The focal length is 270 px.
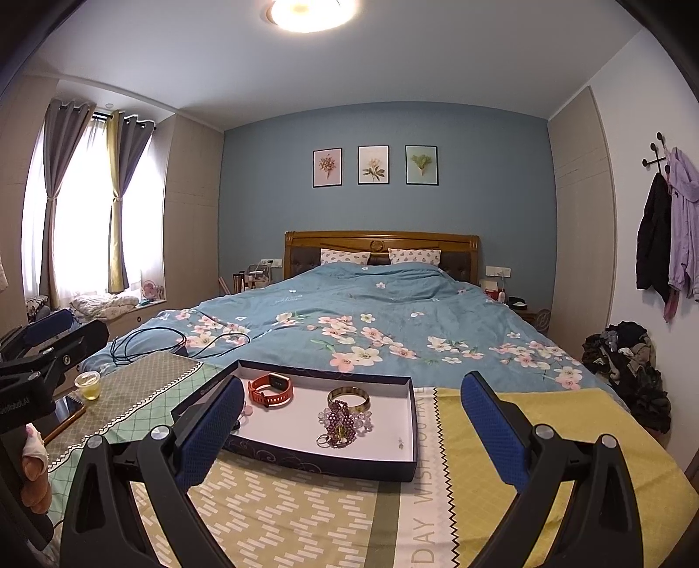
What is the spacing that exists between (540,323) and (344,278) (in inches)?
75.61

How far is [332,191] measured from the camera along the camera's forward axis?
2.408m

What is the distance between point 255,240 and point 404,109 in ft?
6.722

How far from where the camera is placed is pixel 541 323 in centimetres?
211.8

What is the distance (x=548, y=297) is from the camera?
210.5 cm

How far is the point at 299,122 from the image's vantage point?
2.334m

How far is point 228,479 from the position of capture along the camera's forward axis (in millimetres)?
213

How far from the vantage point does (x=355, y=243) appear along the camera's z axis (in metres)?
2.357

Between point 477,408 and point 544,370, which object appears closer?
point 477,408

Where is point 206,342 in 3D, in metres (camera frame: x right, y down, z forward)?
(-0.505, 0.140, 0.839)

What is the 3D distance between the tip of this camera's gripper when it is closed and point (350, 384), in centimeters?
29.3

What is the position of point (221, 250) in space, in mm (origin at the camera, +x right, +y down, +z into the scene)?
(-1508, -611, 2826)

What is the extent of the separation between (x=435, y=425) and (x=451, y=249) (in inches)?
82.15

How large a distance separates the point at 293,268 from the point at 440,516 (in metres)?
2.469

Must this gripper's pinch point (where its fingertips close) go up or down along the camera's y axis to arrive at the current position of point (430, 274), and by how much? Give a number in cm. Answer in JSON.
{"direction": "up", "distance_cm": 24.6}

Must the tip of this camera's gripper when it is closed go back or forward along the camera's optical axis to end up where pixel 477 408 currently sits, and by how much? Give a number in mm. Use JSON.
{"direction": "back", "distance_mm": 41}

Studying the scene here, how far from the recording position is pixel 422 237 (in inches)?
87.66

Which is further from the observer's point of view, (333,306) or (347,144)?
(347,144)

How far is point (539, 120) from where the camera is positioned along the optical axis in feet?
5.716

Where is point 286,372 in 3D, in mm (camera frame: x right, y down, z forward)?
(-106, 115, 424)

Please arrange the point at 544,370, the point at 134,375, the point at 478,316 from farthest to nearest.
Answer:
the point at 478,316 → the point at 544,370 → the point at 134,375

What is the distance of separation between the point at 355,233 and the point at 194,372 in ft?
6.915

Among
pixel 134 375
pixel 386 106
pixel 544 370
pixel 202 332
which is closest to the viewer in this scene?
pixel 134 375

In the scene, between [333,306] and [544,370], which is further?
[333,306]

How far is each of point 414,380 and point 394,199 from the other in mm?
2062

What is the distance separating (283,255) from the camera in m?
2.646

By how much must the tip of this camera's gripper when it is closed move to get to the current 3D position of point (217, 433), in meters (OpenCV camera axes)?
(-0.049, 0.010, -0.050)
